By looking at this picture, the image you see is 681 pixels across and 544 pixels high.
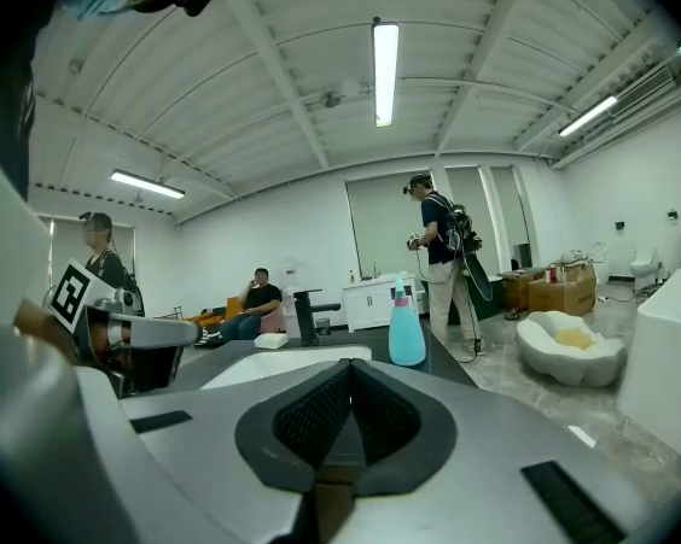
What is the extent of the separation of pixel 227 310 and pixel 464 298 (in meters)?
3.746

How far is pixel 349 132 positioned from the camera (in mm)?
2266

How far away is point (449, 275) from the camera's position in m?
1.428

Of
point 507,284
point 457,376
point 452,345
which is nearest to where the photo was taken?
point 457,376

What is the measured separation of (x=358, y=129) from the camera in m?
2.228

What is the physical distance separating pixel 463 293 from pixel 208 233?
179.23 inches

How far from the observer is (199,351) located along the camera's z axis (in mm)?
2714

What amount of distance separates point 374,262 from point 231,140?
2.853 metres

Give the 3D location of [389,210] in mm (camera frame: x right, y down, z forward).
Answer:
(848, -1077, 3020)

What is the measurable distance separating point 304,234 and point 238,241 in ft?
4.561

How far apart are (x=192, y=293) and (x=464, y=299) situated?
4.992 metres

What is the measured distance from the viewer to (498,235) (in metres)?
2.629

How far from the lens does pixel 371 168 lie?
2.946 metres

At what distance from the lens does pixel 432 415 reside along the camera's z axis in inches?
2.36

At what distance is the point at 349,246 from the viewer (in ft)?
9.986

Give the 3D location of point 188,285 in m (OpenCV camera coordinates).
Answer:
(-3.499, 0.312, 3.569)

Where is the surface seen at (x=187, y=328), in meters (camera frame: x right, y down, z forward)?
(-0.180, 0.067, 0.177)

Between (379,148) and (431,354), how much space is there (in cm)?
325.9

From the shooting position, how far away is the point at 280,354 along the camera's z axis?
0.567 meters

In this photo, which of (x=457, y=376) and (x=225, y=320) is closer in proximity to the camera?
(x=457, y=376)

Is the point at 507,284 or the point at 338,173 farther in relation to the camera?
the point at 338,173

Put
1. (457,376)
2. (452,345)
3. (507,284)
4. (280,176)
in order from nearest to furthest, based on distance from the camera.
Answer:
(457,376) < (452,345) < (507,284) < (280,176)
